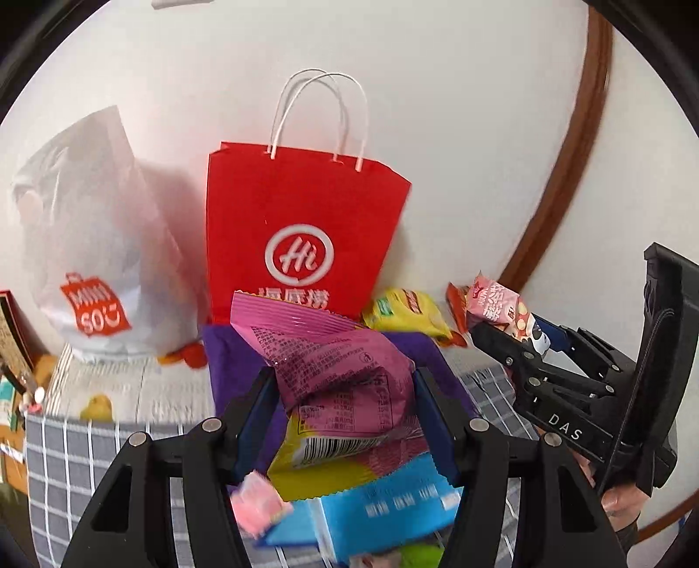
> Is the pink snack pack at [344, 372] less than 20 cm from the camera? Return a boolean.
true
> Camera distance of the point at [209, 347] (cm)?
That's 32.0 cm.
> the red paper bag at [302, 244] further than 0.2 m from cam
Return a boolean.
true
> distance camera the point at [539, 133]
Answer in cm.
About 37.5 cm.
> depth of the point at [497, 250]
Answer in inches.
It's roughly 22.9 in from the lens.
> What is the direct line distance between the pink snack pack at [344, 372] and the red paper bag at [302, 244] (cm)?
I get 24.1 cm.
